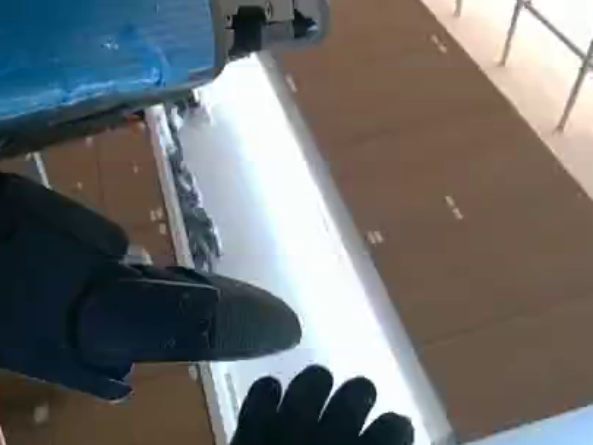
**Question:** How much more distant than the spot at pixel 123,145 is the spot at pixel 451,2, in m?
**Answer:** 0.97 m

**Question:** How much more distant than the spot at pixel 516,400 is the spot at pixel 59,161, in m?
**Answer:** 0.82 m

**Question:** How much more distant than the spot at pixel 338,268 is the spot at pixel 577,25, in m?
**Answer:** 0.49 m

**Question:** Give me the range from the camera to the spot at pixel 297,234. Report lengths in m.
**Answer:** 2.71 m

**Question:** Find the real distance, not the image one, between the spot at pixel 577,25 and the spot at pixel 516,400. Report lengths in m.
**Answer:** 1.95 m

